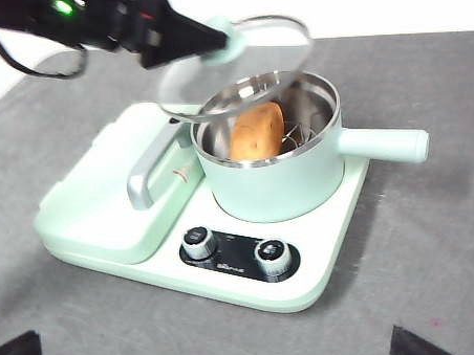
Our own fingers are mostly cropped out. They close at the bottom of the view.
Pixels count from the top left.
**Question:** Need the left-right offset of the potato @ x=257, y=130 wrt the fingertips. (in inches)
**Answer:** Estimate: 1.7 inches to the right.

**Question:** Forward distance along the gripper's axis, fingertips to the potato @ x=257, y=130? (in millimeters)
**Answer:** About 390 millimeters along the axis.

